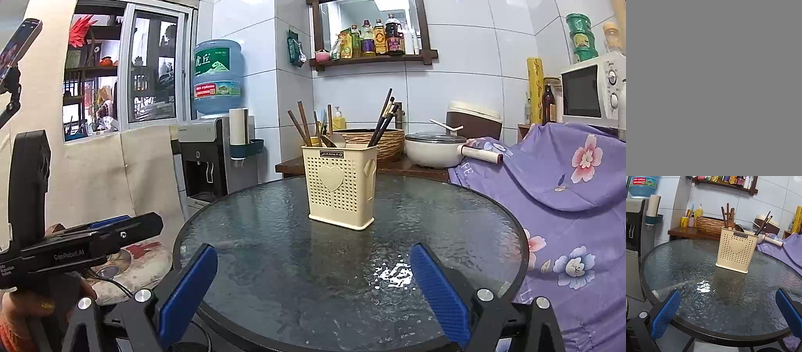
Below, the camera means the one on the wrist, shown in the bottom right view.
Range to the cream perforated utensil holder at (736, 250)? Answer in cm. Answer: approximately 44.4 cm
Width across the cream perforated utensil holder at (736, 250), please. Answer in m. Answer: approximately 0.131 m
